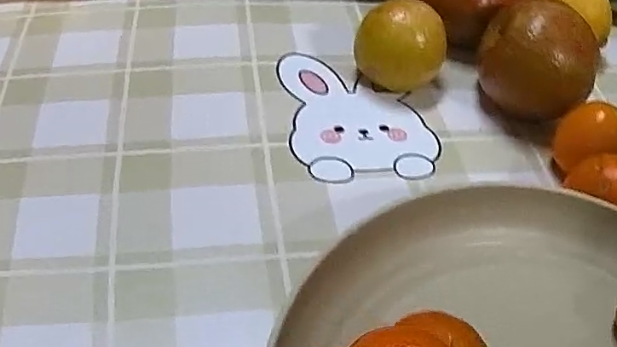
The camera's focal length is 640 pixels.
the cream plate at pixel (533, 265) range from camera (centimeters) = 23.9
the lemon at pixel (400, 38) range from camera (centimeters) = 28.5
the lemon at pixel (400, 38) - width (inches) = 1.7
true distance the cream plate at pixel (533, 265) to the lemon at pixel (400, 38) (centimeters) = 12.1
